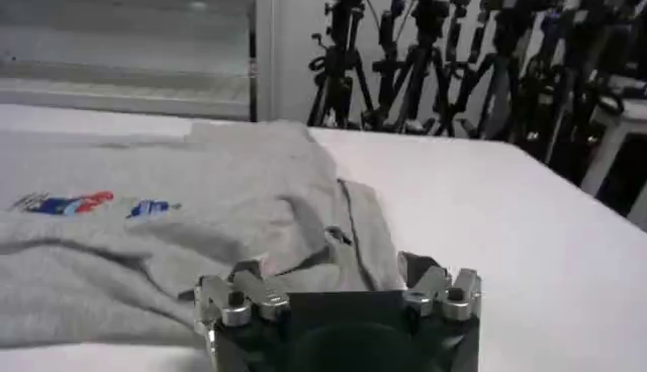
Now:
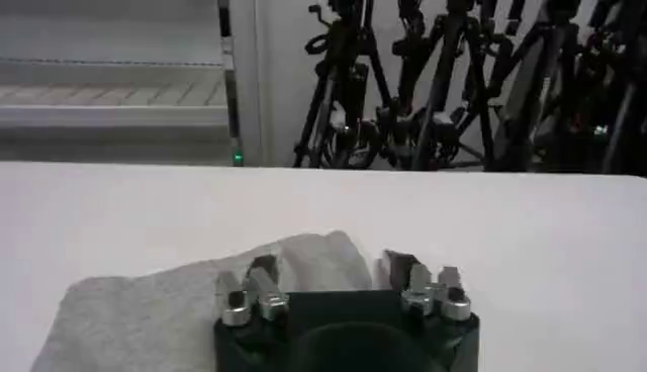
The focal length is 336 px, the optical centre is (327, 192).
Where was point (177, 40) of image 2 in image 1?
[210, 56]
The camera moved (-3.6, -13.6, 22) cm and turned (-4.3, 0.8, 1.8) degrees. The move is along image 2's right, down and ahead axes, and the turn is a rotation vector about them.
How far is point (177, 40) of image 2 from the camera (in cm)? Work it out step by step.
Match in image 1: (210, 56)
Lens distortion: small
Without the rotation = (210, 56) rotated by (4.3, -0.8, -1.8) degrees = (196, 29)
Parallax in x = 196 − 177 = 19 px
Pixels from centre = 196 − 327 = -131 px
Depth = (focal length × move right − pixels from centre × move ahead) / parallax = (336 × (-3.6) − (-131) × 22) / 19 = (-1209.6 − (-2882)) / 19 = 1672.4 / 19 = 88.0 cm
